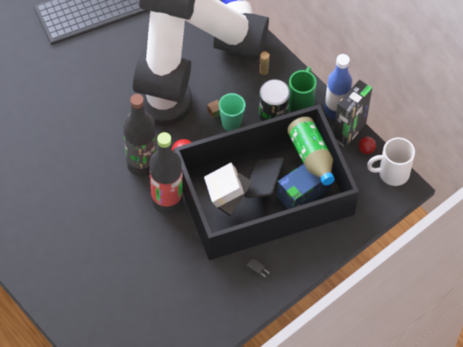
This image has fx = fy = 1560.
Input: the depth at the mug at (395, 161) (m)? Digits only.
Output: 3.90
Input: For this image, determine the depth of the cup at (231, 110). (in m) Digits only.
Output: 3.94
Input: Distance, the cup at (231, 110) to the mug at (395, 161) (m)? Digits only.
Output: 0.43
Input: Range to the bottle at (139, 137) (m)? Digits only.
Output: 3.71
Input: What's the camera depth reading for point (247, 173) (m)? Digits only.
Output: 3.88
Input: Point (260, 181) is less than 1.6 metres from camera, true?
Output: no
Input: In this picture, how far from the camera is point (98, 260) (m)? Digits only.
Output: 3.76
